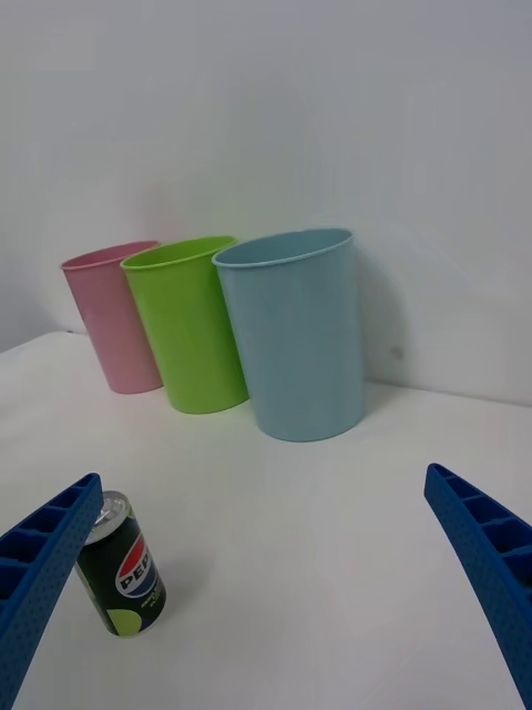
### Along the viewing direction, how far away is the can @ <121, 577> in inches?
The depth is 12.5 in.

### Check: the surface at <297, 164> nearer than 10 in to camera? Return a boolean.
False

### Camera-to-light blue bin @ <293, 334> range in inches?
I'd estimate 18.4 in.

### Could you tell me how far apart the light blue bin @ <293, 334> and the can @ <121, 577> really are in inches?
10.8 in

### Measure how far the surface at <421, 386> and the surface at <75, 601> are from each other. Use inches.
Straight line: 18.4 in.

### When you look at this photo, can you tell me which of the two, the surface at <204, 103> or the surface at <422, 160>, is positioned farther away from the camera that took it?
Farther: the surface at <204, 103>

